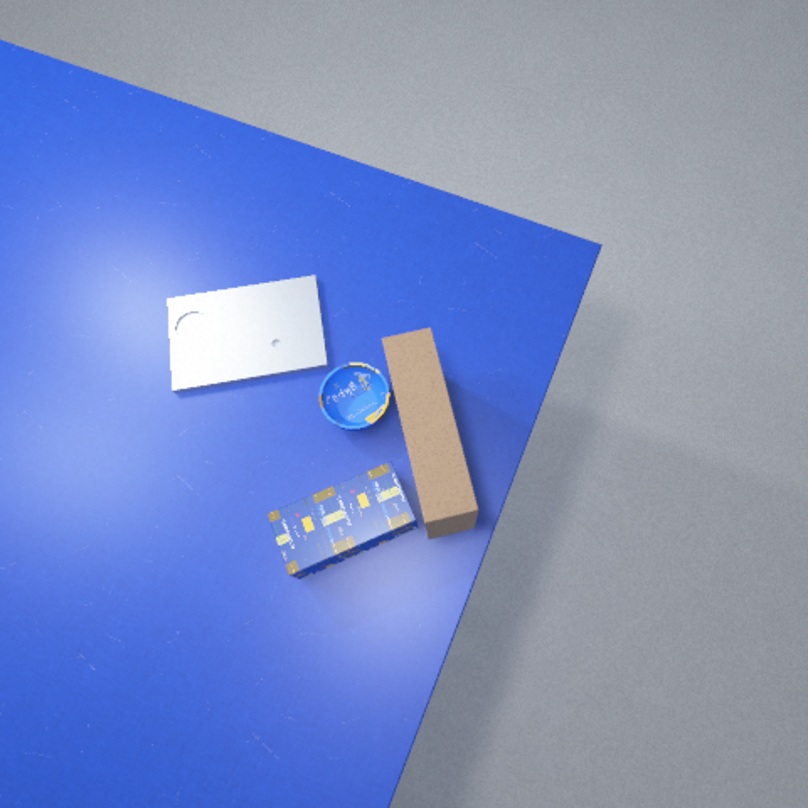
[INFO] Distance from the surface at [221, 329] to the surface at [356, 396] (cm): 18.9
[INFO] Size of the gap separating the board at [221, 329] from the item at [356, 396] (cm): 2.6
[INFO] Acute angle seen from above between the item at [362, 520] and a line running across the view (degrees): 22
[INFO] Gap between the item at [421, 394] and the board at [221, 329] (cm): 7.8
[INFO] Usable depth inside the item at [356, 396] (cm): 3.0
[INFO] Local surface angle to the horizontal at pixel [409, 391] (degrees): 0
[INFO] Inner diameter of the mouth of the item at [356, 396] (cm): 7.4
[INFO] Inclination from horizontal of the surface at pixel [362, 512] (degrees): 0
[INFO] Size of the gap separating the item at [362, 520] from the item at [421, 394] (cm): 0.8
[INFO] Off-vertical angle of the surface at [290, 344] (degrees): 89
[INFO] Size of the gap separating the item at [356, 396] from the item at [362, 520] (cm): 5.4
